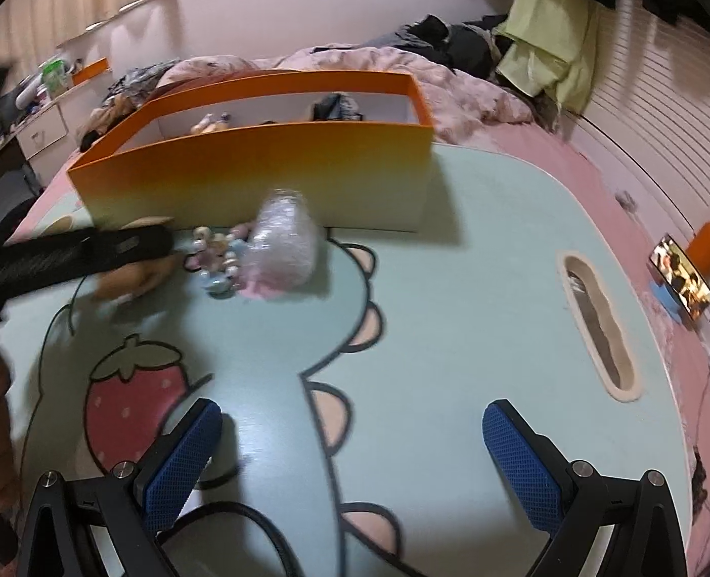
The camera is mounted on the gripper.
distance from camera to the surface at <448, 260> (millimetres): 168
the surface at <212, 300> vs the surface at <449, 167> closest: surface at <212, 300>
the surface at <520, 391> vs the surface at <383, 544> depth delta (millimetres): 38
lens-to-surface at <490, 408> distance (millimetres): 100
camera range to the surface at <360, 423> (millimetres): 112
distance from the surface at <520, 391> to the surface at <212, 300> (millimetres): 156
